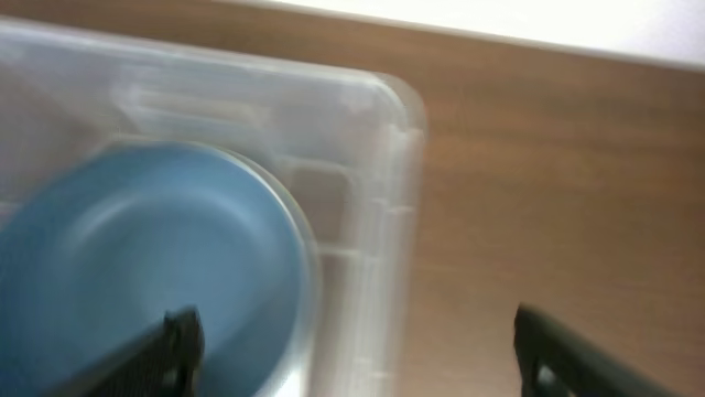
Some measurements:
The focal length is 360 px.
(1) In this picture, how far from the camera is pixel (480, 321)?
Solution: ~31.5 centimeters
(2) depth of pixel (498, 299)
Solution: ~32.0 centimeters
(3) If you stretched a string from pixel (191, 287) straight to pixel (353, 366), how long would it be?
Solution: ~14.7 centimeters
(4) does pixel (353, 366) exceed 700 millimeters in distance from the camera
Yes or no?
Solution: no
